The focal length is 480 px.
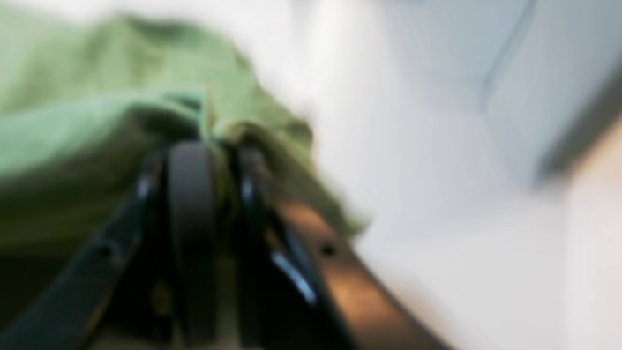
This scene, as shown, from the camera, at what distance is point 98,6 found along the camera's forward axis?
1.477 ft

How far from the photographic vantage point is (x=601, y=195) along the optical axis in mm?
378

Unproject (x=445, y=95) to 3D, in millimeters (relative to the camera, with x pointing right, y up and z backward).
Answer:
(108, 65, -442)

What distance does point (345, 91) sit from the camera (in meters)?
0.423

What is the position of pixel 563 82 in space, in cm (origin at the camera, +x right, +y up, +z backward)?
(15.3, 5.6, -34.1)

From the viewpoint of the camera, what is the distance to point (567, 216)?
355mm

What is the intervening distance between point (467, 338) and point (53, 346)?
0.793ft

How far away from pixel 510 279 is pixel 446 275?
38mm

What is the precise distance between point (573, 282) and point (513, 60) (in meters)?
0.171

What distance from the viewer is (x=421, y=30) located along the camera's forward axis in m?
0.518

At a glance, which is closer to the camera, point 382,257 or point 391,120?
point 382,257

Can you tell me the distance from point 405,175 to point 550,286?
0.360ft

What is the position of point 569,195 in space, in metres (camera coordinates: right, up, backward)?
(0.174, -0.016, -0.371)

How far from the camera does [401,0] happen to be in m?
0.561

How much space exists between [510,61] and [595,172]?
0.101m

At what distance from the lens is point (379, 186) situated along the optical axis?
13.39 inches

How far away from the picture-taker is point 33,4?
17.01 inches

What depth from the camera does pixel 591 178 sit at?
390mm

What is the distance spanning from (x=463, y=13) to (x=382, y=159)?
18.6 centimetres
